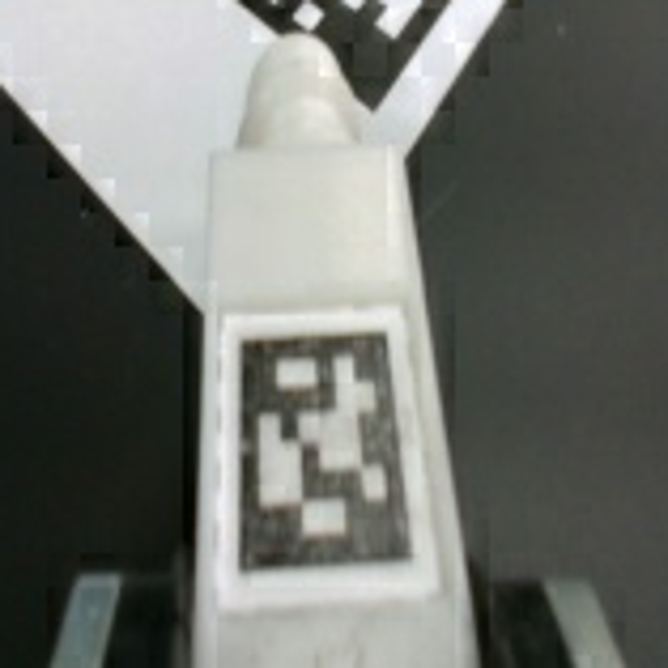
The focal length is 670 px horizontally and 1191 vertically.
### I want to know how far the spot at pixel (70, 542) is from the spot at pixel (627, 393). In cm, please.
That's roughly 10.1 centimetres.

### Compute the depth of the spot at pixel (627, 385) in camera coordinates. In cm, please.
12.9 centimetres, roughly.

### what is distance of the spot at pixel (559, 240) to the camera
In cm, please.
14.4 centimetres, roughly.

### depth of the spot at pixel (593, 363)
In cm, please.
I'd estimate 13.1 centimetres.

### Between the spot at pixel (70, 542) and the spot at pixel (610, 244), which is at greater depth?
That's the spot at pixel (610, 244).

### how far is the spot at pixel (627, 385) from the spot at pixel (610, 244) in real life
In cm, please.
About 2.2 centimetres, straight-line.

